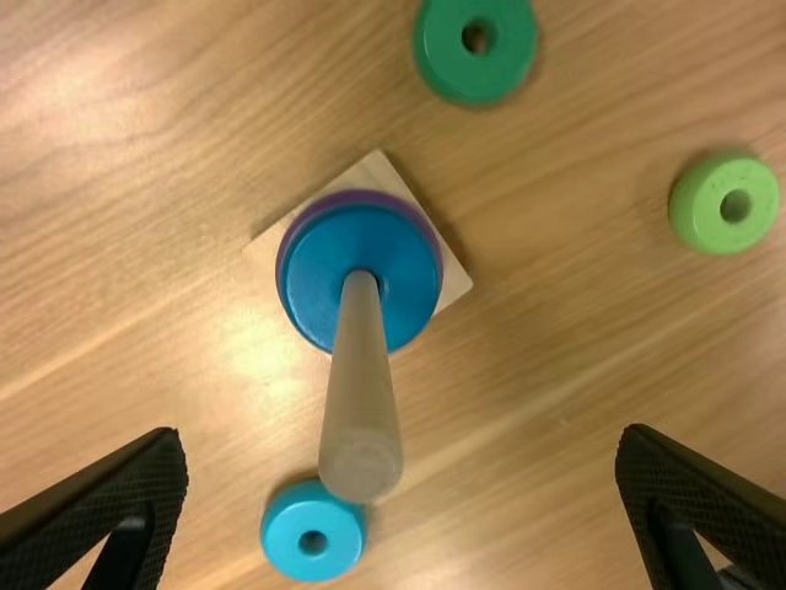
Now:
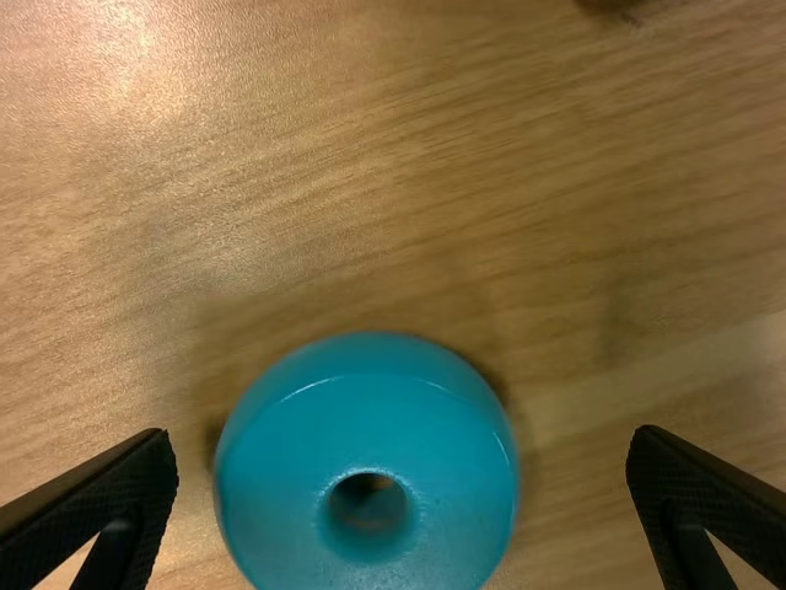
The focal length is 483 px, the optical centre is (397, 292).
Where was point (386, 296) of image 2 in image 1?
[308, 465]
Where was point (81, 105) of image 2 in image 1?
[191, 427]
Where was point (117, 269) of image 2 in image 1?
[212, 474]
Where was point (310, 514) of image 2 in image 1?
[293, 546]
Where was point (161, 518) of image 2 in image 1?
on the gripper
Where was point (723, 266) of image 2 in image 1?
[429, 432]
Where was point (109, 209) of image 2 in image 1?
[206, 456]
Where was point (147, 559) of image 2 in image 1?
on the gripper
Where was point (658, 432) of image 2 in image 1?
on the gripper
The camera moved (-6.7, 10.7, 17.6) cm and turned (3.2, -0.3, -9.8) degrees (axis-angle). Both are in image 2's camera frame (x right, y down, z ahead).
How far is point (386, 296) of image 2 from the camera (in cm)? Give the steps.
Match in image 1: (308, 465)
Lens distortion: small
Corrected for the turn = (308, 465) rotated by (-3.2, 0.3, 9.8) degrees = (278, 478)
Shift in y = 478 − 296 = 182 px
Pixels from centre = 478 − 292 = 186 px
Depth = (focal length × move down − pixels from centre × move ahead) ÷ shift = (483 × 10.7 − 186 × 17.6) ÷ 182 = (5168.1 − 3273.6) ÷ 182 = 1894.5 ÷ 182 = 10.4 cm
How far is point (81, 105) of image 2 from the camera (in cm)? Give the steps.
Match in image 1: (191, 427)
Lens distortion: small
Corrected for the turn = (191, 427) rotated by (-3.2, 0.3, 9.8) degrees = (168, 418)
Shift in y = 418 − 105 = 313 px
Pixels from centre = 418 − 292 = 126 px
Depth = (focal length × move down − pixels from centre × move ahead) ÷ shift = (483 × 10.7 − 126 × 17.6) ÷ 313 = (5168.1 − 2217.6) ÷ 313 = 2950.5 ÷ 313 = 9.4 cm
